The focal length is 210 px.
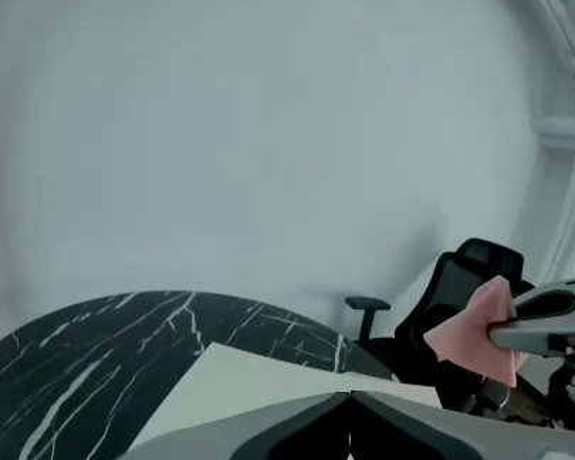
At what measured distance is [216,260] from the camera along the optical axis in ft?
2.543

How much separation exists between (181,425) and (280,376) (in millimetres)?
122

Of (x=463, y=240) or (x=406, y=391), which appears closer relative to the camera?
(x=406, y=391)

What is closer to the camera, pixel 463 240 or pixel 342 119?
pixel 342 119

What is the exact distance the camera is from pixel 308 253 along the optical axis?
2.719ft

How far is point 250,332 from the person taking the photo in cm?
39.6

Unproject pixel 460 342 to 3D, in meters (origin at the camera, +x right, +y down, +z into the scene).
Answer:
(0.174, 0.111, 0.150)

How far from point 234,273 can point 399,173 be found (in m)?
0.764

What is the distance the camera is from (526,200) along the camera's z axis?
3.353ft

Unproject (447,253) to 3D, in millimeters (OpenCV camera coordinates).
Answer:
(815, 86, 900)

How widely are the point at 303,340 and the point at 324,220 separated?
0.508 metres

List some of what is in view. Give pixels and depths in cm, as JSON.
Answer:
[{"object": "cloth", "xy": [479, 332], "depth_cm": 13.3}, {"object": "board", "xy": [252, 381], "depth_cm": 21.4}]

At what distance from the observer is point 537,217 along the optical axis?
1.013 meters

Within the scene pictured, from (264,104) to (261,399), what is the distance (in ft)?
2.570

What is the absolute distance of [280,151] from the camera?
74.5cm

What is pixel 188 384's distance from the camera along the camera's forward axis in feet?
0.655

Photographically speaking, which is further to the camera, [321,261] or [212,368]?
[321,261]

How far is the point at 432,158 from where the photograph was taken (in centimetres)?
83.4
